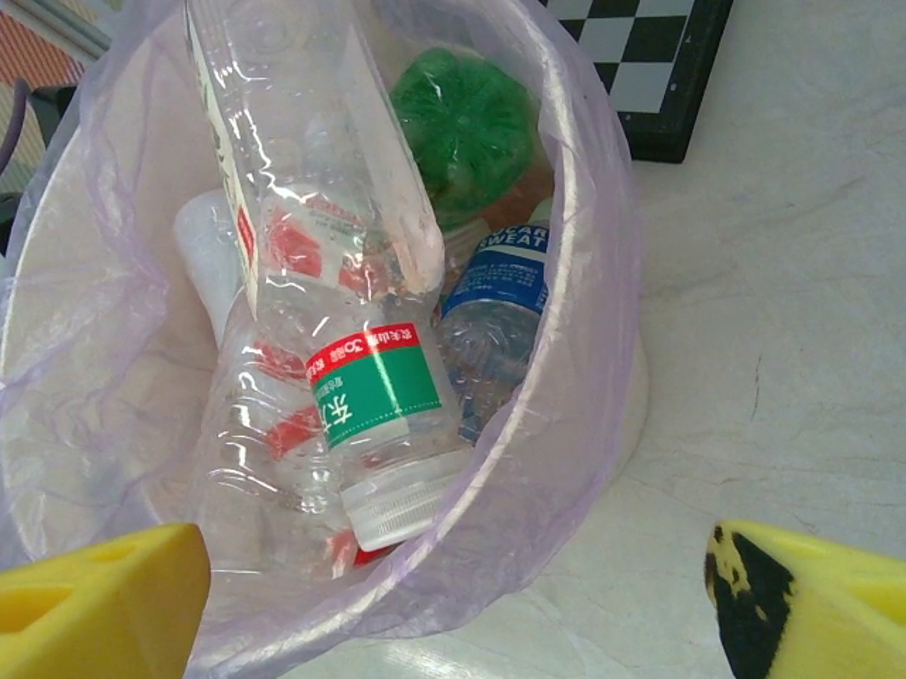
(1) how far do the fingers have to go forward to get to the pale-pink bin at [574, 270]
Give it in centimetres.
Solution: ~5.7 centimetres
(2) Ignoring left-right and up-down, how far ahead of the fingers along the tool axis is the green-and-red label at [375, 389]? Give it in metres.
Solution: ~0.063 metres
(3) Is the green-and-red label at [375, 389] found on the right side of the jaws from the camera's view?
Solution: nope
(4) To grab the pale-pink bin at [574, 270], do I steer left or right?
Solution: right
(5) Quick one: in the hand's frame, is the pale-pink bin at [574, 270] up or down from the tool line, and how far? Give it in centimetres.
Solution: up: 3.0 centimetres
